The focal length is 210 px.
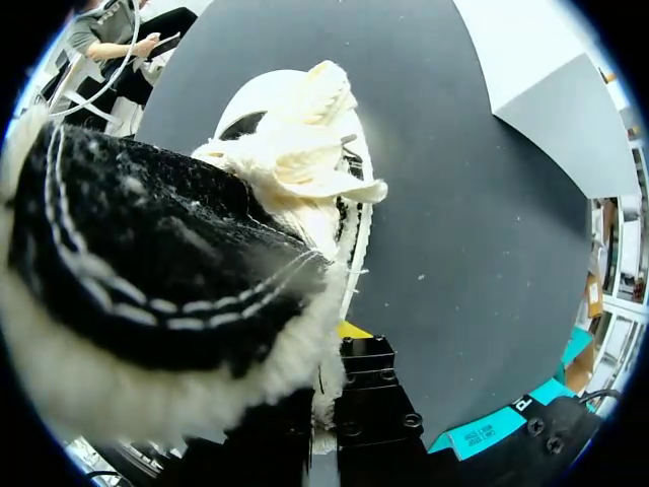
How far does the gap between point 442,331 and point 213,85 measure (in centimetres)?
29.3

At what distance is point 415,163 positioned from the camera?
0.459 feet

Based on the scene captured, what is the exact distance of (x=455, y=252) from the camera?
0.143 meters

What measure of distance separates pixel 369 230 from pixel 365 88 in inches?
4.52

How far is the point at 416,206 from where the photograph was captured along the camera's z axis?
0.142 metres

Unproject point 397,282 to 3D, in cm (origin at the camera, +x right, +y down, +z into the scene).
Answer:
(5.0, 2.9, 14.4)

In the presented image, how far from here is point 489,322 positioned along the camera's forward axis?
0.145 m

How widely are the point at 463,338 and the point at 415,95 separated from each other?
212 millimetres

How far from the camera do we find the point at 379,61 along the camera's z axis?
5.32 inches

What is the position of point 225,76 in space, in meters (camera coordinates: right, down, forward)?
(-0.091, -0.150, 0.137)

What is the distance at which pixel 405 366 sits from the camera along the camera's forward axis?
5.80 inches

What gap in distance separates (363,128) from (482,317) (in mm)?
187

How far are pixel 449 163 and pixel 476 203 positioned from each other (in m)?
0.039

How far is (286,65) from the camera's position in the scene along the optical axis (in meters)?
0.136

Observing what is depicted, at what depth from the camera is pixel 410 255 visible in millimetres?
143

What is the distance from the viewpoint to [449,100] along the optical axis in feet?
0.448

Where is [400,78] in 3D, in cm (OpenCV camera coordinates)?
(6.3, -13.8, 13.6)

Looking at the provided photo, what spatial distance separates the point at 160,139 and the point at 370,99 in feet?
0.623
